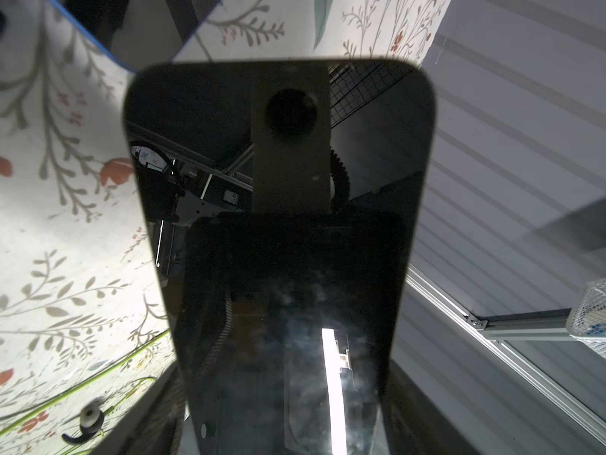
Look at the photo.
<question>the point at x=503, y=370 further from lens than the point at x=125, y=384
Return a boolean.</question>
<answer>true</answer>
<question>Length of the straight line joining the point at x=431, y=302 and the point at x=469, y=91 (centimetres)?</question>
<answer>57.9</answer>
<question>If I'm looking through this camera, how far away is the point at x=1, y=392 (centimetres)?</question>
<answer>10.2</answer>
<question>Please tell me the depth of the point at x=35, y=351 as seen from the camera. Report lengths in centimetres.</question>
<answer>10.5</answer>
